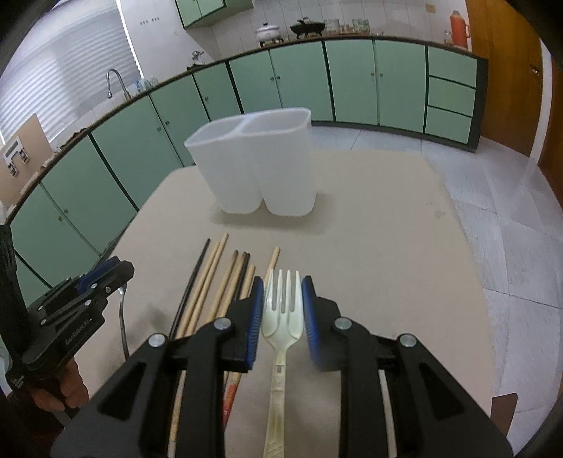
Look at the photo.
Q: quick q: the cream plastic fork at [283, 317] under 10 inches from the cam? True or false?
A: true
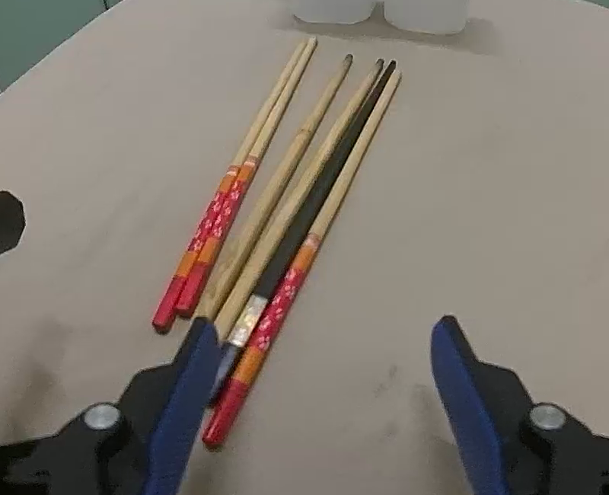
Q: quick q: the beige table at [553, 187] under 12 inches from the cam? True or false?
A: true
